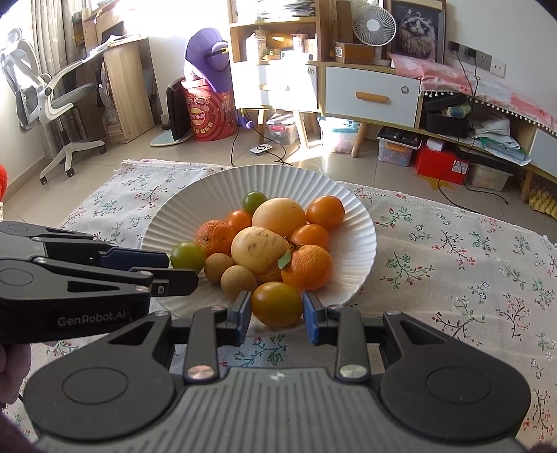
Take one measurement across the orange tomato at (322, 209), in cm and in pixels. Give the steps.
Physical span ~ 3.3 cm
Endpoints: (309, 205), (343, 217)
Apparent span = sqrt((343 - 309)**2 + (217 - 205)**2) = 36 px
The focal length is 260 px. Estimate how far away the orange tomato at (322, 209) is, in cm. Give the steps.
Distance from the camera = focal length * physical span / apparent span = 260 * 3.3 / 36 = 23.8 cm
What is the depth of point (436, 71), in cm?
66.7
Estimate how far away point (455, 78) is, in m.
0.644
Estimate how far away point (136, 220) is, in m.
0.299
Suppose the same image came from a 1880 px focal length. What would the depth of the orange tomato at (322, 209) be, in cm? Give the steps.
Distance from the camera = focal length * physical span / apparent span = 1880 * 3.3 / 36 = 172.3 cm
